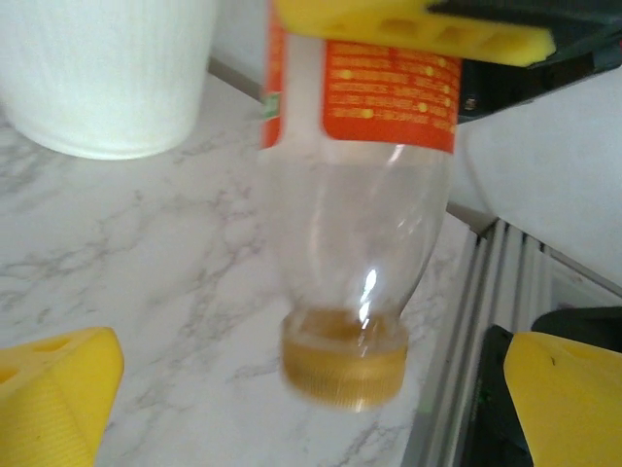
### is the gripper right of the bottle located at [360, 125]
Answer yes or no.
no

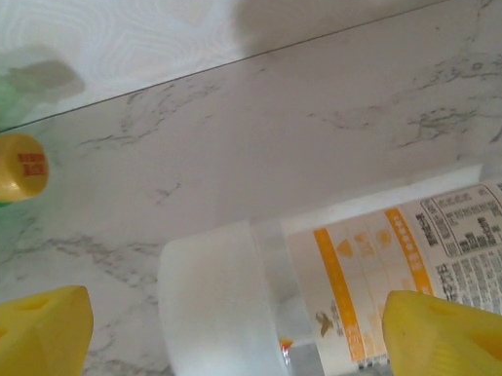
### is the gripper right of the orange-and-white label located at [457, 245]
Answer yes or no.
no

